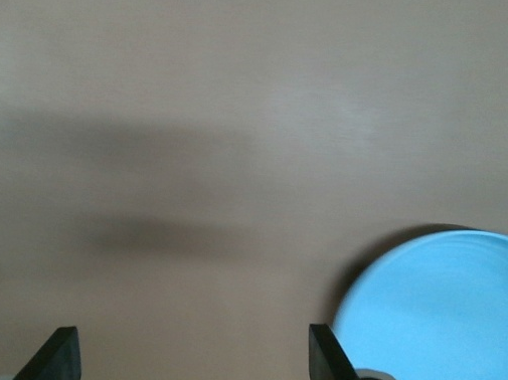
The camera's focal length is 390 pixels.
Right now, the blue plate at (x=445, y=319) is 0.264 metres from the gripper tips.
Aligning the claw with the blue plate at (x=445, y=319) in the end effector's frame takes 0.203 metres to the right and 0.070 metres down.
